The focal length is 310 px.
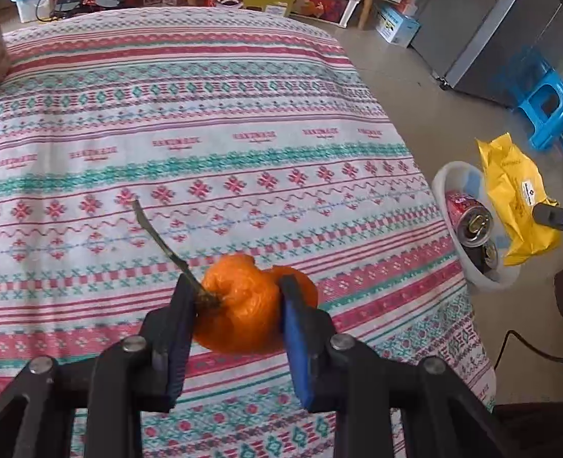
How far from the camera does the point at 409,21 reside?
1130 mm

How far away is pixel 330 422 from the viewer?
18.7 cm

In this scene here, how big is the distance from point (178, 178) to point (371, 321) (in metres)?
0.186

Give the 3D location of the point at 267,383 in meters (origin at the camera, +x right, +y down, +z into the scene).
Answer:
(-0.006, 0.101, 0.188)

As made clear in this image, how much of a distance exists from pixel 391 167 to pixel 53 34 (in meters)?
0.425

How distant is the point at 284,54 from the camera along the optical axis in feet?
1.119

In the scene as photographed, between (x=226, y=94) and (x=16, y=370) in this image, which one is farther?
(x=226, y=94)

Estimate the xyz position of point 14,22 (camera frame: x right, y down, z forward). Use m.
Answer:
(-0.921, -0.726, 0.611)

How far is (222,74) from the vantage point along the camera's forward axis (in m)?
0.295

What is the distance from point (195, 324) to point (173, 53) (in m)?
0.300

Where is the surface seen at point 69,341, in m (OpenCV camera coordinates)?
(-0.129, 0.074, 0.154)

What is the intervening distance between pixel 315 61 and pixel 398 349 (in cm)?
33.8

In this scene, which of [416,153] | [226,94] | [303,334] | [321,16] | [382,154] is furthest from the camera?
[321,16]

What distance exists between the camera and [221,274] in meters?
0.116

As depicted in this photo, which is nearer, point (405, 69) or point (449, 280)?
point (449, 280)

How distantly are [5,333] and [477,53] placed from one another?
1.517 metres

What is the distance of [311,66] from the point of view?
1.138 ft

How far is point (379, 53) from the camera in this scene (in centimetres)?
113.4

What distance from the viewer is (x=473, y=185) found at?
416 mm

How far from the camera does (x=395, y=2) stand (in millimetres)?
1047

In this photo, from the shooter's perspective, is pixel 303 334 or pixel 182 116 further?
pixel 182 116

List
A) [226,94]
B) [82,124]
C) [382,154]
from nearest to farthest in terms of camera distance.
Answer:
[82,124], [226,94], [382,154]

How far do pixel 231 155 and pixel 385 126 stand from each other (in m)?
0.208
